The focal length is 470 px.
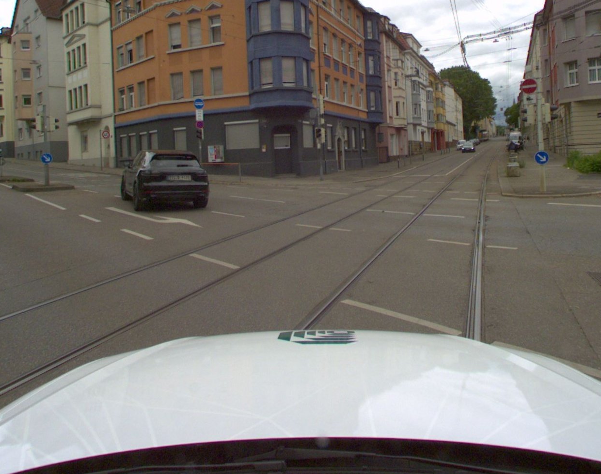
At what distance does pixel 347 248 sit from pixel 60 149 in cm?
4795

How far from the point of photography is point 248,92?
2788 centimetres

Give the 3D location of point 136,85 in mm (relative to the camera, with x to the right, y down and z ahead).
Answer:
(-11946, -10820, 33053)

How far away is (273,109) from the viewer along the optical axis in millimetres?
26960

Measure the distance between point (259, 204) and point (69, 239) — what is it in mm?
6115

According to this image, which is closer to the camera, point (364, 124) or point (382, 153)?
point (364, 124)

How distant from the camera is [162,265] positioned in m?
7.24

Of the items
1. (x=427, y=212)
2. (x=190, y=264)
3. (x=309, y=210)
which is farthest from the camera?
(x=309, y=210)

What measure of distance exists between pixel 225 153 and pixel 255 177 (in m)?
2.93

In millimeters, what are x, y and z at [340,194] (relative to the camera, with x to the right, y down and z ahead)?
(1455, -1562, 17350)

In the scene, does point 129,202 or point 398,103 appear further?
point 398,103

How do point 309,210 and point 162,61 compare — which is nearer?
point 309,210

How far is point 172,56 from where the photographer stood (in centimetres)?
2979

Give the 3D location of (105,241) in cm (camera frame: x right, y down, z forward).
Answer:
(-366, 5, 907)

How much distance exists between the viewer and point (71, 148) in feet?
141

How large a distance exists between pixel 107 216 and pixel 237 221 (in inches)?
138

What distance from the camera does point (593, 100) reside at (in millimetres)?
31541

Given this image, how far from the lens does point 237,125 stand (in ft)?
94.7

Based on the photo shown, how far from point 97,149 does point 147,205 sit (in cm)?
2993

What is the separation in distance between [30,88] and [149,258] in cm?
5188

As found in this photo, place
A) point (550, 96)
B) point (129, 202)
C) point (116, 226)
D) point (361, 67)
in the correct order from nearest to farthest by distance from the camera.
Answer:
point (116, 226) < point (129, 202) < point (361, 67) < point (550, 96)

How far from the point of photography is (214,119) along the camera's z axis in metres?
29.3

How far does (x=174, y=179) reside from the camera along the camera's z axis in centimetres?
1208
